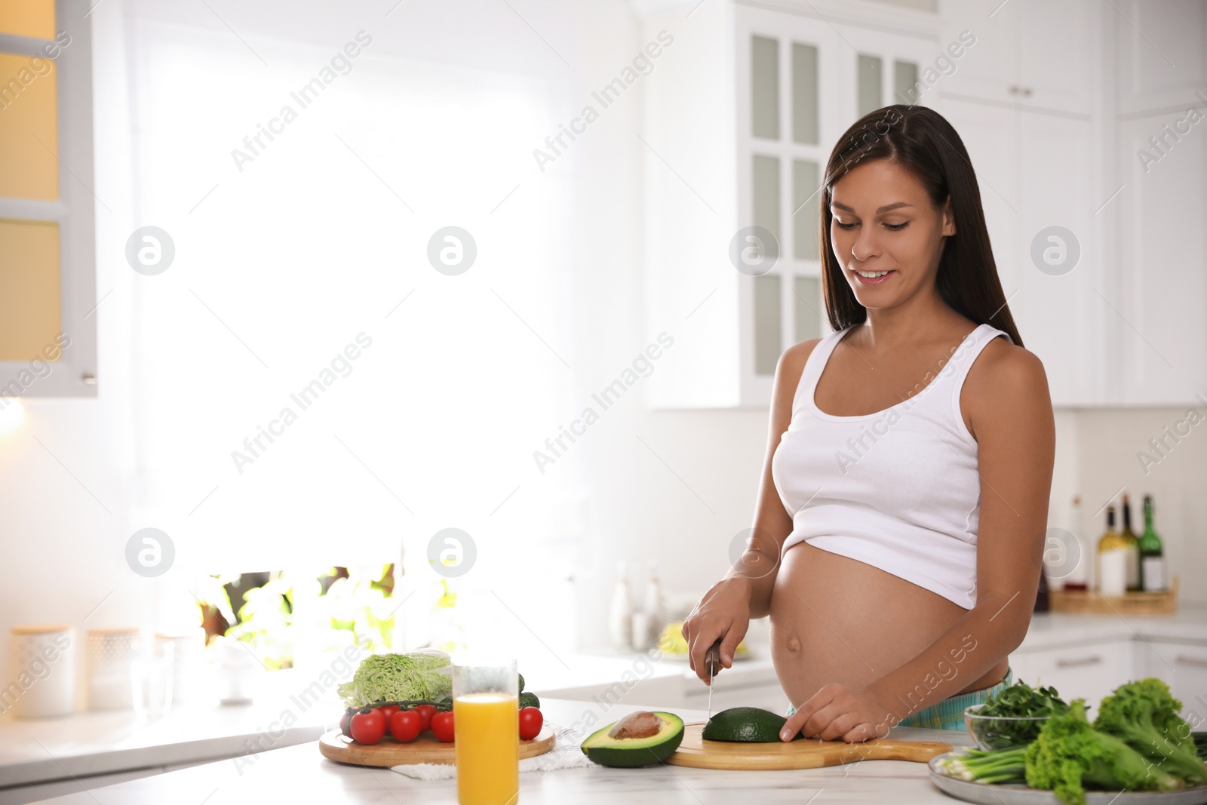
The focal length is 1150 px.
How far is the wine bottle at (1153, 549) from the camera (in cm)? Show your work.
Opposite edges: (1148, 494), (1153, 592)
Physical size ≈ 30.4 cm
Size in pixels = √((1153 - 1148)² + (592 - 494)²) = 98 px
Distance from the camera = focal length · physical size / size in pixels = 1150 · 30.4 / 98 = 356.7 cm
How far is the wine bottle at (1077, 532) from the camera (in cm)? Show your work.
Opposite edges: (1079, 496), (1070, 590)
Physical size ≈ 31.4 cm
Size in pixels = √((1079 - 1070)² + (590 - 496)²) = 94 px
Distance from the camera = focal length · physical size / size in pixels = 1150 · 31.4 / 94 = 384.1 cm
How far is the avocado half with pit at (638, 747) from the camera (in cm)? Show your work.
Opposite edges: (581, 750), (683, 721)
Physical size ≈ 11.4 cm
Size in pixels = √((683 - 581)² + (750 - 721)²) = 106 px
Distance from the camera = focal length · physical size / size in pixels = 1150 · 11.4 / 106 = 123.7 cm
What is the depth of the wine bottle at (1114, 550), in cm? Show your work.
Opposite edges: (1111, 504), (1111, 596)
Physical size ≈ 28.9 cm
Size in pixels = 596 - 504 = 92 px
Distance from the camera = focal length · physical size / size in pixels = 1150 · 28.9 / 92 = 361.2 cm
